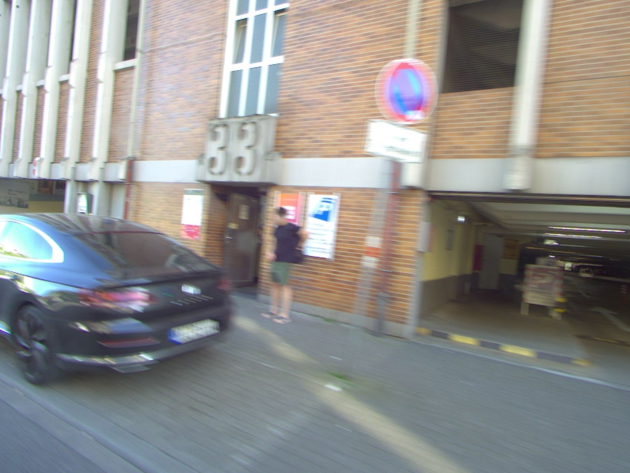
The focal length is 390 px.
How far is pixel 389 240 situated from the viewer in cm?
575

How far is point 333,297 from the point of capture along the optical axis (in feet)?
20.9

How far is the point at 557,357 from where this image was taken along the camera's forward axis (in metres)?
5.38

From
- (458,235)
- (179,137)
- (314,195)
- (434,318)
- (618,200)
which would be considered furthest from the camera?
(458,235)

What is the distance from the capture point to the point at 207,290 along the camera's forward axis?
3.54m

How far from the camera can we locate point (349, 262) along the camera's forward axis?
20.5 feet

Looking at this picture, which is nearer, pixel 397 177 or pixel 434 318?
pixel 397 177

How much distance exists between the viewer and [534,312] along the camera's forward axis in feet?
31.8

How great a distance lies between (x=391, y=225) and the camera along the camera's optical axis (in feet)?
18.9

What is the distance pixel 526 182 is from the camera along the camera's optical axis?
16.4ft

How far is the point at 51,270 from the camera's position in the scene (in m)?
3.25

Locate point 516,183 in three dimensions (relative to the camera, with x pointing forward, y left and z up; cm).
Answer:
(506, -252, 64)

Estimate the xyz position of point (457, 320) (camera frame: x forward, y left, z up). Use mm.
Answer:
(7339, -2629, -1495)

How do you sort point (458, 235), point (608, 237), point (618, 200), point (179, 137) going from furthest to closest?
1. point (608, 237)
2. point (458, 235)
3. point (179, 137)
4. point (618, 200)

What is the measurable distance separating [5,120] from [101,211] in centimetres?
586

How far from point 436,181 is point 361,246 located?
1.44 m

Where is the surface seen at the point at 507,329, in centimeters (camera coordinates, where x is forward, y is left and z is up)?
(688, -332, -155)

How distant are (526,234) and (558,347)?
9.10 meters

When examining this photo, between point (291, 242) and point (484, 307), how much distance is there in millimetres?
6063

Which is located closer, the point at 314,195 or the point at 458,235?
the point at 314,195

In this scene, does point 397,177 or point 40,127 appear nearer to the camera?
point 397,177

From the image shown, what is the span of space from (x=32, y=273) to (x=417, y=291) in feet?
16.2

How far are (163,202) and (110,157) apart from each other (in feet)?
8.43
